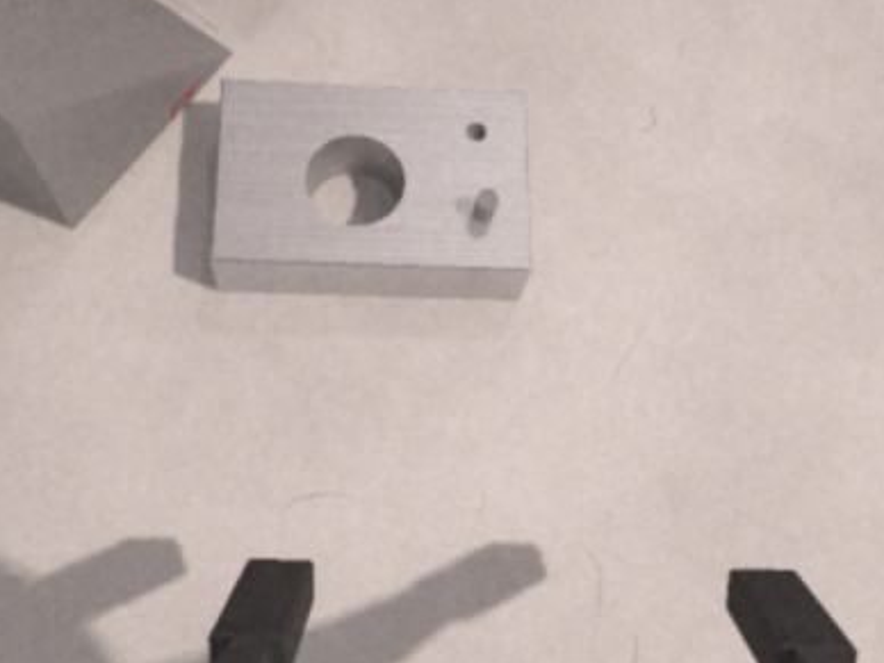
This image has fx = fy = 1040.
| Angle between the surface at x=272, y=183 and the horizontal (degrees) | 0 |
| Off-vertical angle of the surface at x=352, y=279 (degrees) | 0 |
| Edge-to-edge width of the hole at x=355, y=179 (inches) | 0.8 |
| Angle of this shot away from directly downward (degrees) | 20 |
